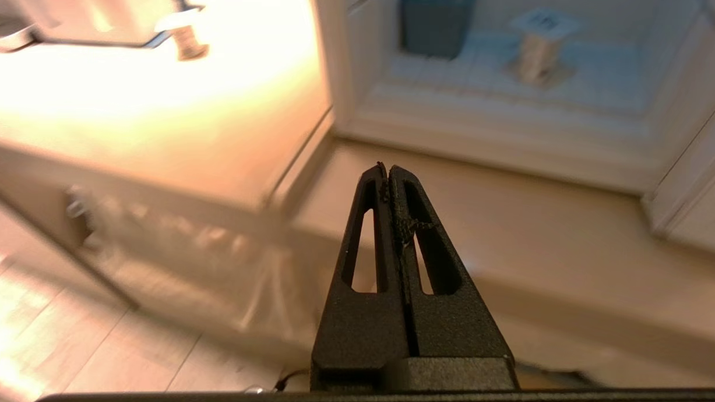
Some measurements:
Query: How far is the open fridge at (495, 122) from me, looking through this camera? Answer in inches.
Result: Approx. 16 inches
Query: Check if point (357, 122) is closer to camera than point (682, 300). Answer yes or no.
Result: No
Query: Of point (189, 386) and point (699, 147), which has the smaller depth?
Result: Point (699, 147)
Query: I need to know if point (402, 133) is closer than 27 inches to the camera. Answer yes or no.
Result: Yes
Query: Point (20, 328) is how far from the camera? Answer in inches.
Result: Approx. 55 inches
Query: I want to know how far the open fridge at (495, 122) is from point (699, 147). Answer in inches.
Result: Approx. 7 inches
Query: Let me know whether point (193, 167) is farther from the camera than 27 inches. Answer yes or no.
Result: No
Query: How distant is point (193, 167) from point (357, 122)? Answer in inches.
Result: Approx. 9 inches
